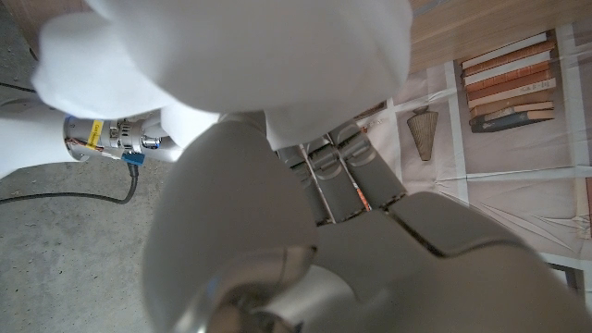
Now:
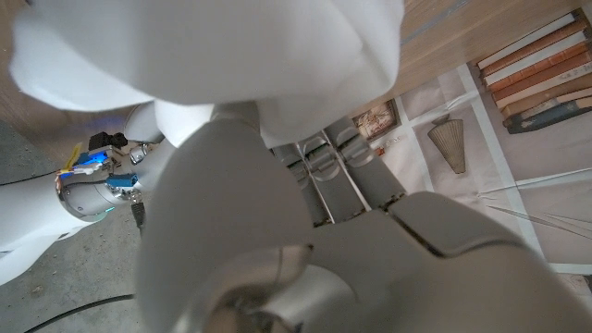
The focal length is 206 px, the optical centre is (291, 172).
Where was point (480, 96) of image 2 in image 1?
[457, 94]
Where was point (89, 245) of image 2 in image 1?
[71, 164]
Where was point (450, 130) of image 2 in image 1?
[426, 121]
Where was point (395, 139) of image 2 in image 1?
[378, 121]
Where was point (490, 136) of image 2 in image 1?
[457, 131]
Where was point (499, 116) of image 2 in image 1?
[467, 114]
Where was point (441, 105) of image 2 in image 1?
[424, 96]
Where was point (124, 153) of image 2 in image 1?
moved
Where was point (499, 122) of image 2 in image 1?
[467, 120]
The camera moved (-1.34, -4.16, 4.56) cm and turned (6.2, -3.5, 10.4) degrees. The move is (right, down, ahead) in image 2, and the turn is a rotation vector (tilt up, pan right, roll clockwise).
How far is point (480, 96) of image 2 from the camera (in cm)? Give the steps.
Match in image 1: (457, 94)
Lens distortion: small, but non-square pixels can throw off triangulation
Depth by eye: about 45.8 cm
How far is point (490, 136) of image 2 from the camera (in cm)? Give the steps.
Match in image 1: (457, 131)
Lens distortion: small
Without the rotation = (457, 131) rotated by (-6.2, 3.5, -10.4) degrees = (466, 121)
Shift in x = 466 - 490 = -24 px
Pixels from centre = 466 - 291 = 175 px
Depth = (focal length * move right - pixels from centre * move ahead) / shift = (206 * (-1.34) - 175 * 4.56) / (-24) = (-276.04 - 798) / (-24) = -1074.04 / (-24) = 44.8 cm
